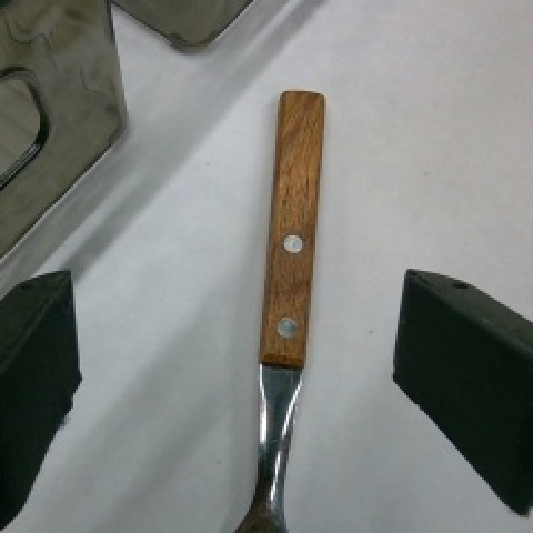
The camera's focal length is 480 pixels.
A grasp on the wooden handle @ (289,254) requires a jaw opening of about 14 millimetres.
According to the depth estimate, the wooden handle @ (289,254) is 149 millimetres from the camera.
